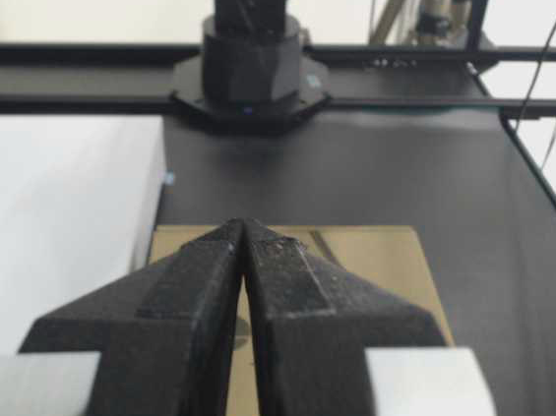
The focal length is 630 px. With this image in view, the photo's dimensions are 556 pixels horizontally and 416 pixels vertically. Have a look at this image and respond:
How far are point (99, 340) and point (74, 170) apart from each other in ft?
1.23

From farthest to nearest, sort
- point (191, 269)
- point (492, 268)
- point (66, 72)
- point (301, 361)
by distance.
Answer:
point (66, 72), point (492, 268), point (191, 269), point (301, 361)

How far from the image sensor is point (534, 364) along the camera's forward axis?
1.330 feet

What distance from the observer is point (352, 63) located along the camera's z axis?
2.861 ft

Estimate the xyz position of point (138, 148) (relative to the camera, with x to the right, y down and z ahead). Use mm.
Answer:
(-107, -46, 478)

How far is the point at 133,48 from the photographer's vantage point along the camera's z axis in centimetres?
79.7

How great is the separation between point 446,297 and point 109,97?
42.9 centimetres

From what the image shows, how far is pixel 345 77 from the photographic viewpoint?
0.83 metres

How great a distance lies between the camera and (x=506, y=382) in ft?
1.28

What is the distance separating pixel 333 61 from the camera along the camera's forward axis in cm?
87.0

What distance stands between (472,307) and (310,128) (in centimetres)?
32.2

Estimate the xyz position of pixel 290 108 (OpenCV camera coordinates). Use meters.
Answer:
(0.013, -0.103, 0.648)

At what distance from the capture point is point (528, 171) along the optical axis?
0.64m

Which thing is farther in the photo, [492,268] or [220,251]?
[492,268]

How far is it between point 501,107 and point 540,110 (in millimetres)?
45

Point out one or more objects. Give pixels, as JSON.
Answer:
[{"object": "box", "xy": [376, 269]}]

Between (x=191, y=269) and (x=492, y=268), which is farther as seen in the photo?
(x=492, y=268)

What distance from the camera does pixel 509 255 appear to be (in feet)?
1.67
